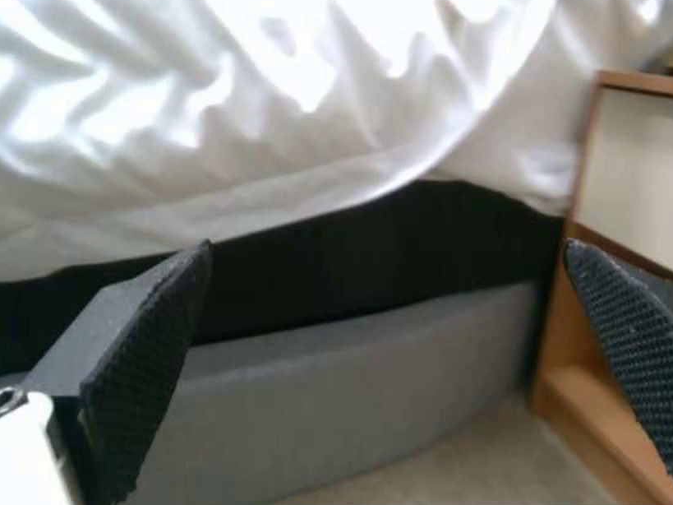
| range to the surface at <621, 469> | 21.2 inches. |
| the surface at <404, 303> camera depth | 22.7 inches. |
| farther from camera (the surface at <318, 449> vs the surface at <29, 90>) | The surface at <318, 449>. |
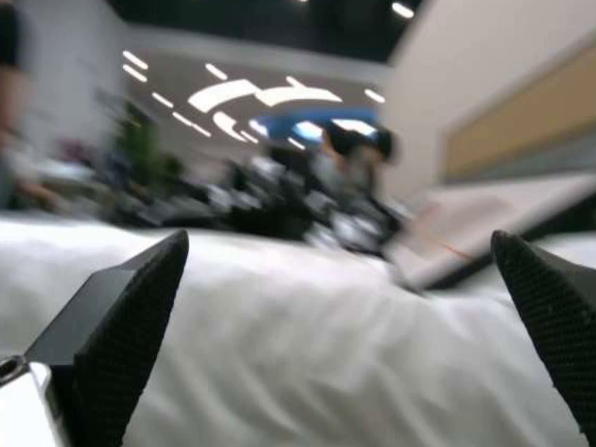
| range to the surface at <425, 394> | 12.5 inches. |
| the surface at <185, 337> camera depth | 14.7 inches. |
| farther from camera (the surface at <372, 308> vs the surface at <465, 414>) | The surface at <372, 308>. |
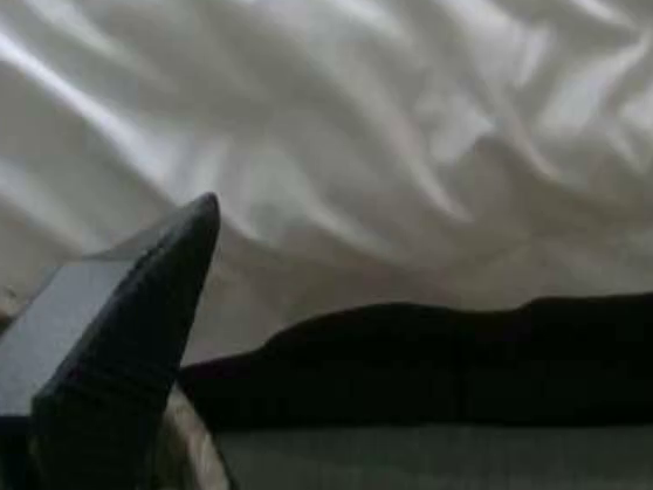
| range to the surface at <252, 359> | 17.8 inches. |
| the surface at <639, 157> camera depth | 11.4 inches. |
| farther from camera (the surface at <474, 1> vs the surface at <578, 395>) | The surface at <578, 395>. |
